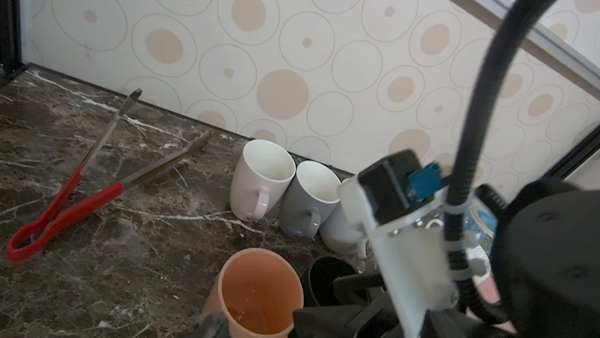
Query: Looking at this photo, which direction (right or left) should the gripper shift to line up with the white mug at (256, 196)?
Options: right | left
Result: left
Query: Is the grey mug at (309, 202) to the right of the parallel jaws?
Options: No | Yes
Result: No
